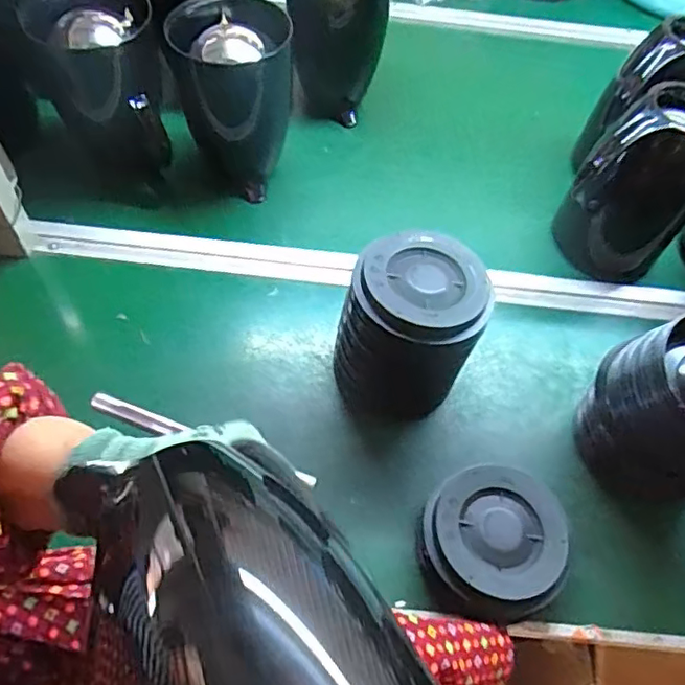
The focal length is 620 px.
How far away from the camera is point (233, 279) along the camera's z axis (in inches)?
26.77

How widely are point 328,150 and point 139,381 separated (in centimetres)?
39.6

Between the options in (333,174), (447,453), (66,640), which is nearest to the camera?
(66,640)

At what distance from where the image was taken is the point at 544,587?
19.19 inches

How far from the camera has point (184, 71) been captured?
0.635 m

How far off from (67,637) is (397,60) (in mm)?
829

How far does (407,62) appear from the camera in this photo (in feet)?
2.966

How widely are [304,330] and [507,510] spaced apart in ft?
0.875

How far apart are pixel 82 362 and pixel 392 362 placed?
0.309 meters

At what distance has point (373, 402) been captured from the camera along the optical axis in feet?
2.009

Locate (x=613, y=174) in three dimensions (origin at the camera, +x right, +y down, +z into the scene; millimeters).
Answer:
(294, -183, 657)

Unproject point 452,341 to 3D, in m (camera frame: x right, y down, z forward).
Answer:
(0.090, -0.002, 0.504)

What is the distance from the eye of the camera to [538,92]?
906 millimetres

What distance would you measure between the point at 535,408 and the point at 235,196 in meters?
0.417

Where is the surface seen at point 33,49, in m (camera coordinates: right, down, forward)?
(-0.317, -0.302, 0.623)

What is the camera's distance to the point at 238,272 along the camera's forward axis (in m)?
0.689

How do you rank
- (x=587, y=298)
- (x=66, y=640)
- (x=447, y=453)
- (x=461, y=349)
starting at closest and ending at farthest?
(x=66, y=640) → (x=461, y=349) → (x=447, y=453) → (x=587, y=298)

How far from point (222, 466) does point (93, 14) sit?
54.8 cm

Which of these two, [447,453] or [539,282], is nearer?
[447,453]

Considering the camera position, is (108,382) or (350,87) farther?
(350,87)

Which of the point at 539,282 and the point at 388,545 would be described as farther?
the point at 539,282

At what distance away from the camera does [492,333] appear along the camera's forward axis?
673 millimetres

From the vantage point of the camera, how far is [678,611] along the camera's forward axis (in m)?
0.539
